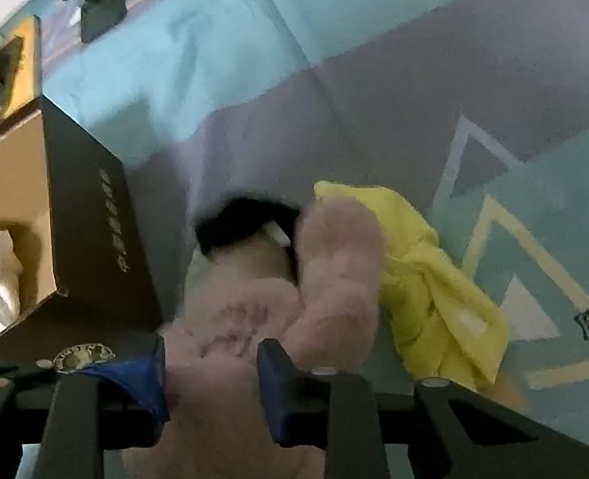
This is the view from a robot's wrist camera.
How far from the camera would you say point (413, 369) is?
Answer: Its depth is about 26.5 centimeters.
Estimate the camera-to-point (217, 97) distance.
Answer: Point (217, 97) sits about 42.3 centimeters away.
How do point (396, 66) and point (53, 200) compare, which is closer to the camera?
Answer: Point (53, 200) is the nearer one.
